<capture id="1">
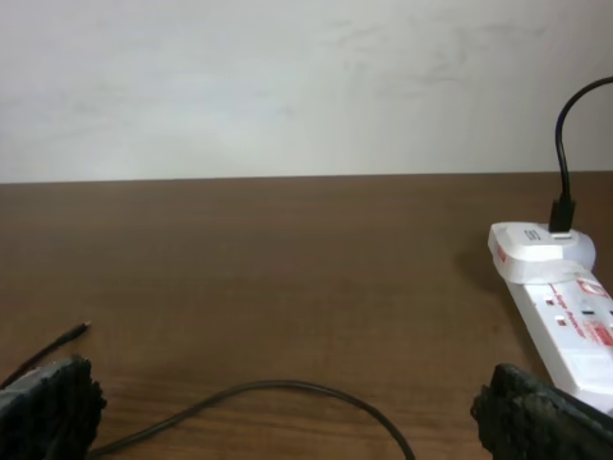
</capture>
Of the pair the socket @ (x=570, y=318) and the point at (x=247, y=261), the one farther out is the point at (x=247, y=261).
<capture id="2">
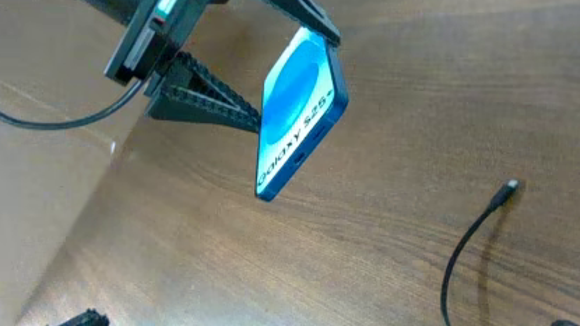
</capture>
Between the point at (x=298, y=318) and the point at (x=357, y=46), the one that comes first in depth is the point at (x=298, y=318).
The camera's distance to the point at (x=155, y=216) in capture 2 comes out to 28.3 in.
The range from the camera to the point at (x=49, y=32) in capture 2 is 33.6 in.
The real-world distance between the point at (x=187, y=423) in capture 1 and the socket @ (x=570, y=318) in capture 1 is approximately 11.2 in.
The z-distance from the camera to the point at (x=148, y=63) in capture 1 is 22.3 in.
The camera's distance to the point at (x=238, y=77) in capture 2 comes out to 30.1 in.
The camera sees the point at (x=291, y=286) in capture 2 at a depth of 18.0 in.
